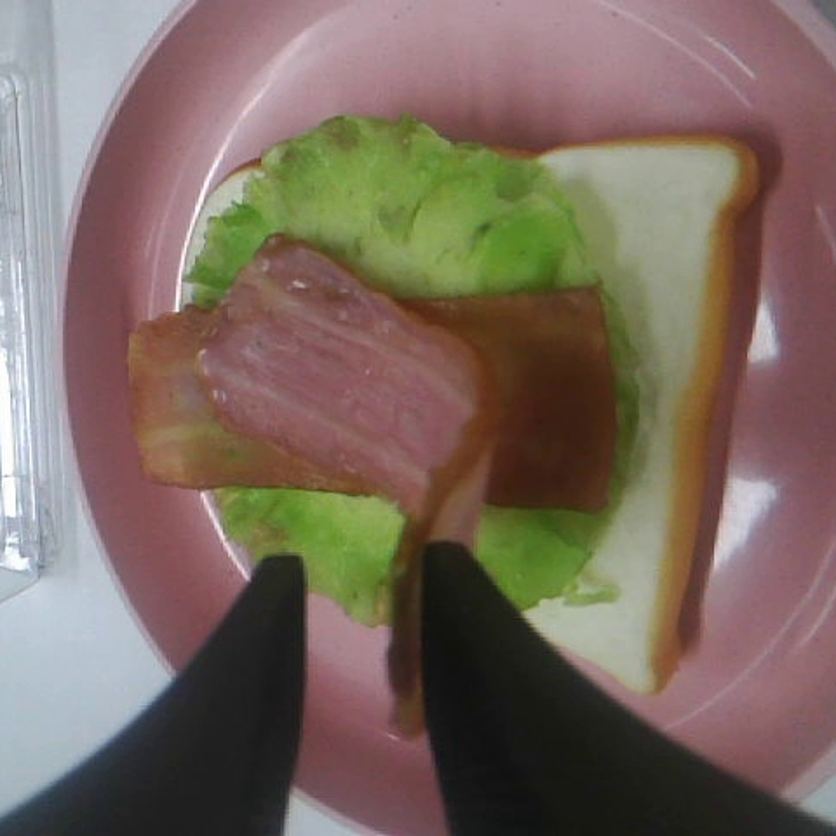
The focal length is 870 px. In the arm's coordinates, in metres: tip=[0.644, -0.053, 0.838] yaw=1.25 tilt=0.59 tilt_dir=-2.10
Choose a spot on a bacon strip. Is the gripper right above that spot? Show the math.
Bacon strip: at (347, 373)
Spot straight below the gripper: (554, 513)
Offset right in the image ≈ -0.046 m
Offset up in the image ≈ 0.022 m
Image right, in the arm's axes = (cos(yaw), sin(yaw)) = (cos(1.25), sin(1.25)) = (0.315, 0.949)
Image up, in the arm's axes = (-sin(yaw), cos(yaw)) = (-0.949, 0.315)
Move = offset right × image right + offset up × image up = -0.046 × (0.315, 0.949) + 0.022 × (-0.949, 0.315) = (-0.035, -0.037) m
Target = tip + move = (0.644, -0.053) + (-0.035, -0.037) = (0.609, -0.090) m
Distance to move = √((-0.035)² + (-0.037)²) = 0.051 m
Lined up (within 0.02 m)? 0.051 ≥ 0.02, so no
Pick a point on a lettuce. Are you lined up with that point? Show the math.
Lettuce: at (417, 209)
Spot straight below the gripper: (554, 513)
Offset right in the image ≈ -0.035 m
Offset up in the image ≈ 0.057 m
Image right, in the arm's axes = (cos(yaw), sin(yaw)) = (cos(1.25), sin(1.25)) = (0.315, 0.949)
Image up, in the arm's axes = (-sin(yaw), cos(yaw)) = (-0.949, 0.315)
Move = offset right × image right + offset up × image up = -0.035 × (0.315, 0.949) + 0.057 × (-0.949, 0.315) = (-0.065, -0.015) m
Target = tip + move = (0.644, -0.053) + (-0.065, -0.015) = (0.579, -0.068) m
Distance to move = √((-0.065)² + (-0.015)²) = 0.067 m
Lined up (within 0.02 m)? 0.067 ≥ 0.02, so no
